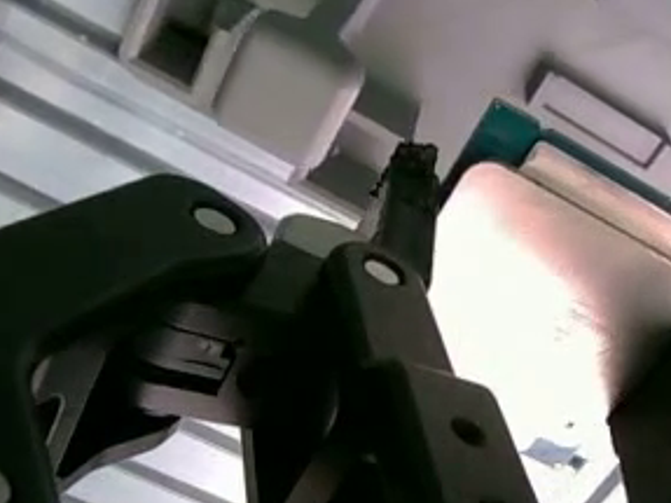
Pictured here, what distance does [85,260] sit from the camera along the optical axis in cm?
9.5

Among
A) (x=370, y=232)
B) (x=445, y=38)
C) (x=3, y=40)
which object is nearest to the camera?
(x=370, y=232)

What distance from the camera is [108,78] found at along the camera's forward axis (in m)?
0.394

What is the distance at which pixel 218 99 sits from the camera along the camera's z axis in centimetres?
23.5

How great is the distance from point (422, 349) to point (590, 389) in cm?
5.9

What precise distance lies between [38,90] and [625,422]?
0.318 m

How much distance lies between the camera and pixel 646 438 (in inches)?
5.42

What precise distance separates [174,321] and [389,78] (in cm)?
27.8

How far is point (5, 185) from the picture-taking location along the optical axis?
0.423 m

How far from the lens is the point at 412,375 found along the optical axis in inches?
3.46

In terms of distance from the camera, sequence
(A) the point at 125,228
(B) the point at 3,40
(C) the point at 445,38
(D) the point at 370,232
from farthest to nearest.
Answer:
(B) the point at 3,40, (C) the point at 445,38, (D) the point at 370,232, (A) the point at 125,228

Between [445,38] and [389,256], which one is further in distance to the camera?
[445,38]

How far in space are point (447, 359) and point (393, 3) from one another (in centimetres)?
27.7

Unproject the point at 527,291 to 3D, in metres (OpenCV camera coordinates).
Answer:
(0.029, 0.006, 0.139)

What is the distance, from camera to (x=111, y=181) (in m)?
0.415

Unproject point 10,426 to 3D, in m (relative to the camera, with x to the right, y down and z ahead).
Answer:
(-0.024, 0.013, 0.073)

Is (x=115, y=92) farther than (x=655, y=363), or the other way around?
(x=115, y=92)

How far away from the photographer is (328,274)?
109 mm

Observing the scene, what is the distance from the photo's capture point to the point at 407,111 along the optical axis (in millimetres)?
366

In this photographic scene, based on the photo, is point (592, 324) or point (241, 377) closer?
point (241, 377)

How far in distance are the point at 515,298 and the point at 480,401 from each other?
2.12 inches

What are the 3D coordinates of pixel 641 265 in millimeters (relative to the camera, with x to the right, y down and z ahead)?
(46, 2, 135)
